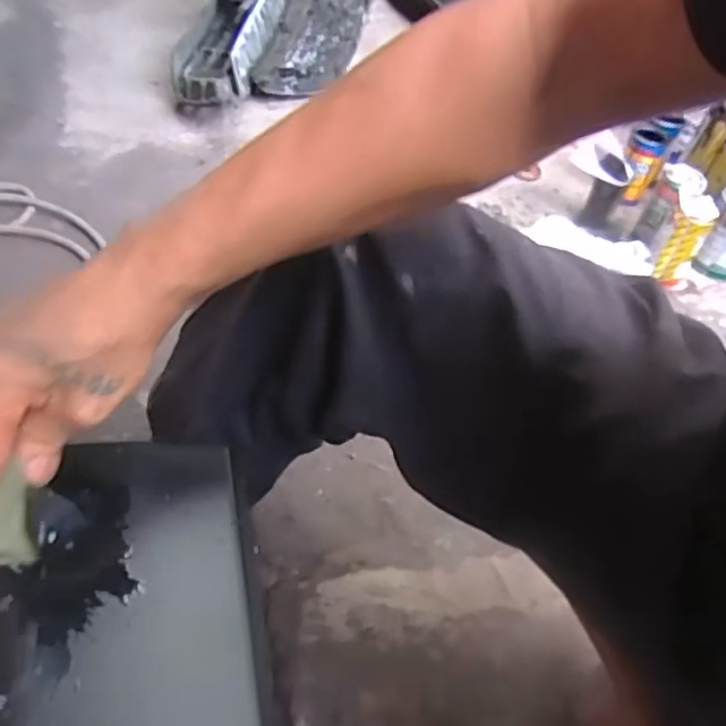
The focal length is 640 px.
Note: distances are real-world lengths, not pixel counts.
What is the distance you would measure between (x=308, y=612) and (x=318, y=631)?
0.023 metres

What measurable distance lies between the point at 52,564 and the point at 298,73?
134.8 cm

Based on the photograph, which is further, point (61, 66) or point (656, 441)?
point (61, 66)

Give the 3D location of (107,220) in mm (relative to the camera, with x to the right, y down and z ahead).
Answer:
(-451, -249, 1140)

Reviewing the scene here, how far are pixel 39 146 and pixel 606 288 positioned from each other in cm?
120.0

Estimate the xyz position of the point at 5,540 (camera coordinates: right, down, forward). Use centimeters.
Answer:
(-18.0, 9.0, 31.2)

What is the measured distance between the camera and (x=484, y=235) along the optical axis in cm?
42.7

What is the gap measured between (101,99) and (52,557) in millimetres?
1344

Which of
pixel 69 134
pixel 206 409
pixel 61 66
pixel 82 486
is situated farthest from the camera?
pixel 61 66

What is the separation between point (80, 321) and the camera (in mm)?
300

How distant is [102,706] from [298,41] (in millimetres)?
1548

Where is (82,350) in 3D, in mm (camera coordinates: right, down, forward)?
(-132, -5, 300)

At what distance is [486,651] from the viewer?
26.21 inches

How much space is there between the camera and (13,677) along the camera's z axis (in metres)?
0.290

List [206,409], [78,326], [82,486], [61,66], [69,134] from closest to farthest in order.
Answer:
1. [78,326]
2. [82,486]
3. [206,409]
4. [69,134]
5. [61,66]

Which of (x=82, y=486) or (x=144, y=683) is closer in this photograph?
(x=144, y=683)

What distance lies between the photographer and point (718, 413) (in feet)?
1.261

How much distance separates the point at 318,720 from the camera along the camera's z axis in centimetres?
58.4

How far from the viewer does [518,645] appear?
68.3 centimetres

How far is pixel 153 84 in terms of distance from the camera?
1463 millimetres

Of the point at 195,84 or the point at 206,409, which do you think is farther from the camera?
the point at 195,84

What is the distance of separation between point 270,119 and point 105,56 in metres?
0.510

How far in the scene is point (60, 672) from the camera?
292 millimetres
